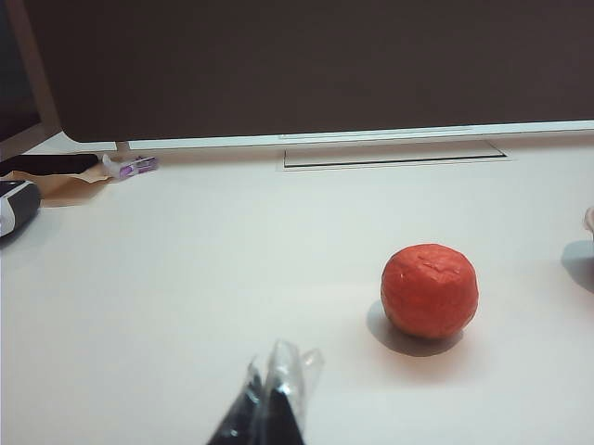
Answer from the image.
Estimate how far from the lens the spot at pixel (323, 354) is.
32.8 centimetres.
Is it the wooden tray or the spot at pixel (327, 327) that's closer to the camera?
This photo doesn't show any wooden tray.
